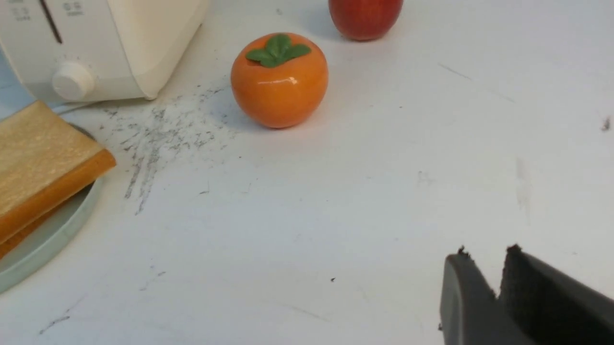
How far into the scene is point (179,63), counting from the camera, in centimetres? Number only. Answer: 48.9
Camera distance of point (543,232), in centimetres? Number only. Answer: 27.0
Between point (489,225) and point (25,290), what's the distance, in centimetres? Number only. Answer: 29.9
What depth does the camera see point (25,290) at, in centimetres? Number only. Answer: 27.8
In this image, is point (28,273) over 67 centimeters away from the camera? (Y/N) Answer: N
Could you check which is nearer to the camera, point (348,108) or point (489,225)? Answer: point (489,225)
